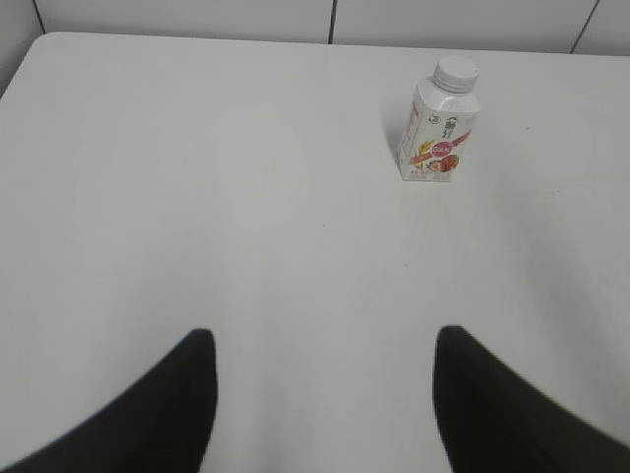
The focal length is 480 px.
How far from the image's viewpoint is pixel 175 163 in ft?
1.54

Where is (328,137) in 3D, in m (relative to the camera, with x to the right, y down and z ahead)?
(0.014, -0.086, 0.502)

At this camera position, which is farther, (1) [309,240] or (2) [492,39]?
(2) [492,39]

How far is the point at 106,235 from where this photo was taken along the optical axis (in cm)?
40.7

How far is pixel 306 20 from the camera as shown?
64.3cm

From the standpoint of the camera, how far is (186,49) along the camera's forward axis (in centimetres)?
60.5

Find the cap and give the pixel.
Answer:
(456, 73)

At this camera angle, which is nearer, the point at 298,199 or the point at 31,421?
the point at 31,421

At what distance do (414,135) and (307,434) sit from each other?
0.26m

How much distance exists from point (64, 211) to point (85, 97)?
0.559ft

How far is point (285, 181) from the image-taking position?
0.46m

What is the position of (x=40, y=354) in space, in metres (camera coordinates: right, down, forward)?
(-0.189, 0.092, 0.337)

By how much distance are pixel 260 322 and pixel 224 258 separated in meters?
0.07

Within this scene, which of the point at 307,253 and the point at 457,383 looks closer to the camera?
the point at 457,383

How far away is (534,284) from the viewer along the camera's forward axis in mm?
390

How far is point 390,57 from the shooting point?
0.61 meters

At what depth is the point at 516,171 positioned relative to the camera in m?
0.48

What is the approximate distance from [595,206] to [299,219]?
0.27 metres
